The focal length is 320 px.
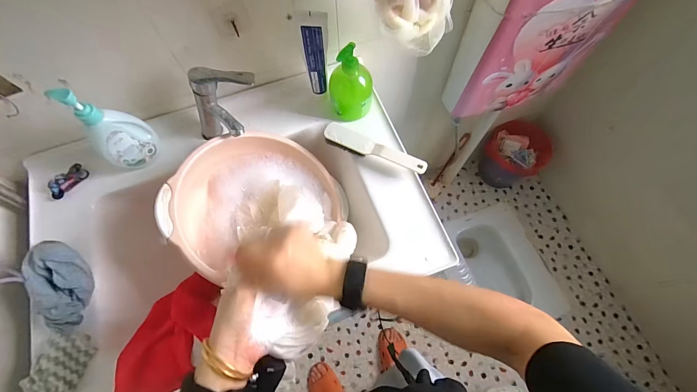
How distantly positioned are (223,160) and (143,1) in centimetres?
28.6

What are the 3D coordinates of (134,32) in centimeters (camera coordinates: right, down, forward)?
(-33.0, -25.1, 49.0)

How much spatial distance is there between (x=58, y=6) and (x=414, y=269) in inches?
26.01

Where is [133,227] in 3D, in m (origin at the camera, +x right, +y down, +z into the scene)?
(-0.402, 0.058, 0.593)

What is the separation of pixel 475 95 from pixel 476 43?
136 mm

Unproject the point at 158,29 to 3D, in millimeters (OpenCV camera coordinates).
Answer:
(-293, -258, 492)

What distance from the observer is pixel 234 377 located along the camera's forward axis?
1.004 ft

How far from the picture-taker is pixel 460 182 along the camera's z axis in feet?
4.80

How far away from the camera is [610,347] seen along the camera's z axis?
120.0 cm

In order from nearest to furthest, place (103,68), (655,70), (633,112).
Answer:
(103,68) < (655,70) < (633,112)

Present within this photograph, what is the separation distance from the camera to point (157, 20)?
18.90 inches

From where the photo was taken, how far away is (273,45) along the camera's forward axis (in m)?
0.59

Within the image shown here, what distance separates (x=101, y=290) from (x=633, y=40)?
5.296 ft

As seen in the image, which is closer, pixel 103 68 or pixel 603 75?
pixel 103 68

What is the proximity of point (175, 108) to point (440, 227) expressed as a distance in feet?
1.84

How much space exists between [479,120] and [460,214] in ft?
1.72

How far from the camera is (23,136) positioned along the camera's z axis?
598 millimetres

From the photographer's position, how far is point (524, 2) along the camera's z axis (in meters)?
0.57

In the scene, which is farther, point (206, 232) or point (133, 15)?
point (206, 232)

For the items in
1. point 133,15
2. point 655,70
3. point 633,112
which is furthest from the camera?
point 633,112

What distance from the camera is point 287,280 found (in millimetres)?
326

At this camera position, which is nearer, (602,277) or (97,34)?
(97,34)

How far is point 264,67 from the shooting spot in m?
0.62
